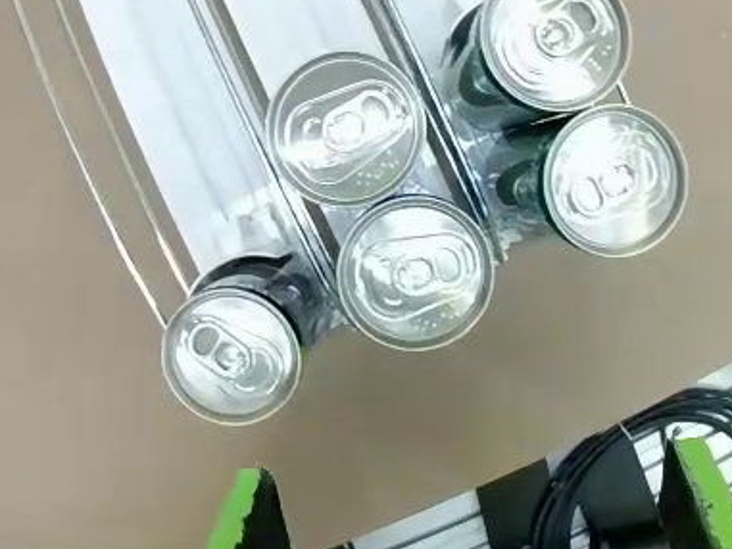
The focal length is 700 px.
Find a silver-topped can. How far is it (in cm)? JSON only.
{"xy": [598, 175], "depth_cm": 22.3}
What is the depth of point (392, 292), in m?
0.225
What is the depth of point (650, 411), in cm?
52.6
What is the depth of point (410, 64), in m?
0.346
